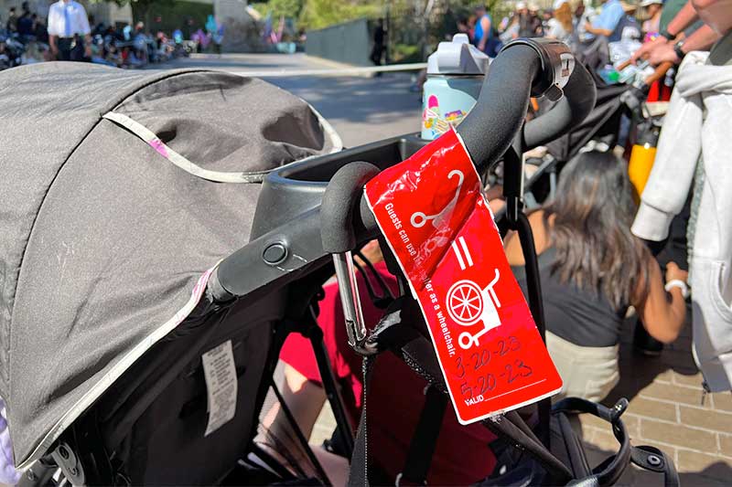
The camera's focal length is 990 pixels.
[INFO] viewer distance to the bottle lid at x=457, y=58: 43.3 inches
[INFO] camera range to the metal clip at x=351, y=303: 31.3 inches
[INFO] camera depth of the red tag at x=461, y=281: 29.8 inches
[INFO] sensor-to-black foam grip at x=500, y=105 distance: 29.1 inches
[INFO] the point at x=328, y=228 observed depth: 29.1 inches
